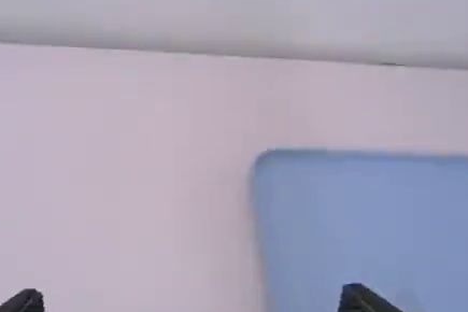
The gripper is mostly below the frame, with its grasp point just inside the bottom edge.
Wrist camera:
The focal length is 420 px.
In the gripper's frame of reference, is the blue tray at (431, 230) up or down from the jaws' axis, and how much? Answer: The TCP, moving up or down in the gripper frame to center on the blue tray at (431, 230), needs to go 15.1 cm down.
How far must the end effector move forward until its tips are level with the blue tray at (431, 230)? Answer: Only counting the approach direction, the blue tray at (431, 230) is forward of the fingertip plane by 23.8 cm.
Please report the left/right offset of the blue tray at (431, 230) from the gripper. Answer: The left-right offset of the blue tray at (431, 230) with respect to the end effector is 21.3 cm right.
